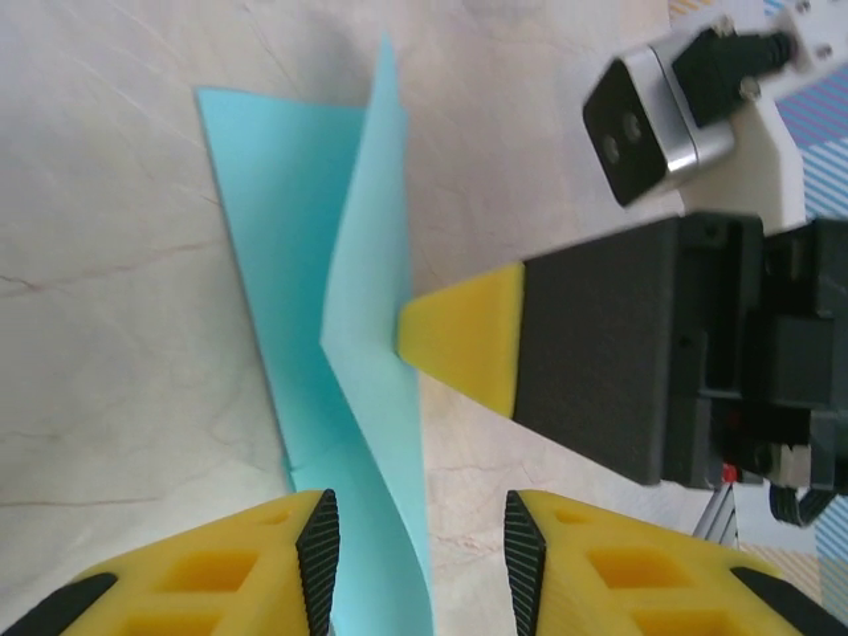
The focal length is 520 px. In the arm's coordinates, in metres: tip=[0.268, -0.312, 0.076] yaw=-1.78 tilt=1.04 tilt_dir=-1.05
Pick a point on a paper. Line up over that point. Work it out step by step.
Paper: pixel (286, 158)
Where the gripper would land: (234, 485)
Offset right in the image ≈ 0.009 m
Offset up in the image ≈ 0.089 m
Image right, in the arm's axes = (cos(yaw), sin(yaw)) = (cos(-1.78), sin(-1.78)) = (-0.208, -0.978)
Image up, in the arm's axes = (-sin(yaw), cos(yaw)) = (0.978, -0.208)
Move = offset right × image right + offset up × image up = 0.009 × (-0.208, -0.978) + 0.089 × (0.978, -0.208) = (0.085, -0.027) m
Goal = tip + move = (0.268, -0.312) + (0.085, -0.027) = (0.353, -0.339) m
Distance to move = √(0.085² + (-0.027)²) = 0.089 m
Lined up before the move (within 0.02 m)? 0.089 ≥ 0.02, so no
